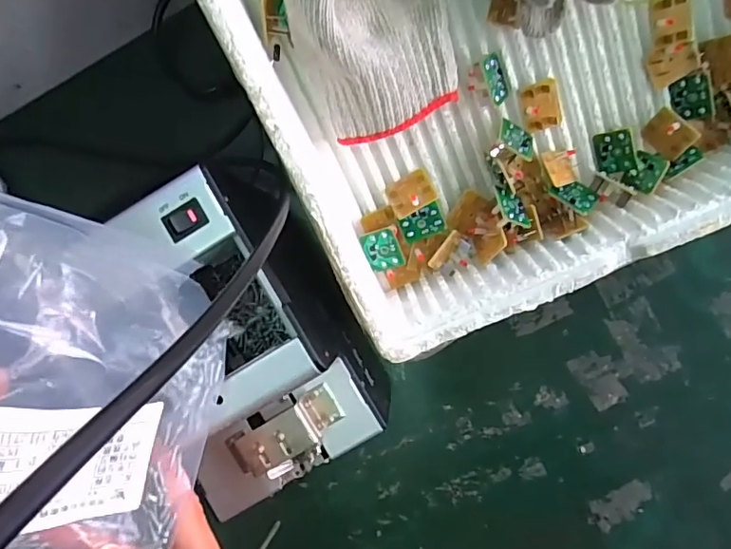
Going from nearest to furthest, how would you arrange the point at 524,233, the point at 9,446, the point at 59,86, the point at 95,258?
the point at 9,446
the point at 95,258
the point at 524,233
the point at 59,86

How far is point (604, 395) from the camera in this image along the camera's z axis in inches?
15.41

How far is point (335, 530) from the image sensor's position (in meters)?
0.412

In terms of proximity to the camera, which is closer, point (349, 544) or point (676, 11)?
point (676, 11)

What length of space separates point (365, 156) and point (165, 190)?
13.4cm

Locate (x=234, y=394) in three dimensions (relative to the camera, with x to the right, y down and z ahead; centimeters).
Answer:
(-6.7, 6.1, 26.9)

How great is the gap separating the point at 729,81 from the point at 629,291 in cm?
14.9

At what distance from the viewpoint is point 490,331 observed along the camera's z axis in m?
0.402

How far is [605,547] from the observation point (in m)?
0.393

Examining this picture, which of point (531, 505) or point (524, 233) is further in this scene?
point (531, 505)

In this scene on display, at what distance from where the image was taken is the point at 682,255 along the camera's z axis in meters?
0.383

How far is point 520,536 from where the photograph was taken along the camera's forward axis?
1.310 ft

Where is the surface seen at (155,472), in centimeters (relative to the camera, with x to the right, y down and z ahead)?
(-9.8, 9.2, 24.7)

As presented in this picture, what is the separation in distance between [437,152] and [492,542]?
292 millimetres

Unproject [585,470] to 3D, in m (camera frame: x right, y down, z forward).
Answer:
(0.163, 0.145, 0.393)

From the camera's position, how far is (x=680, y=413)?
15.20 inches

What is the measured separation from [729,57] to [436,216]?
20.3 centimetres

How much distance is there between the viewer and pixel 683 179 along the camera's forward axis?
0.343 m

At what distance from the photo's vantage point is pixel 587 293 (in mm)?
393

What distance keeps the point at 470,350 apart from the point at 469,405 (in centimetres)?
4.2

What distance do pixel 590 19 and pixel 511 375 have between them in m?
0.244

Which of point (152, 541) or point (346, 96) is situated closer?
point (152, 541)

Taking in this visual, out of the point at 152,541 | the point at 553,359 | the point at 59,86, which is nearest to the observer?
the point at 152,541
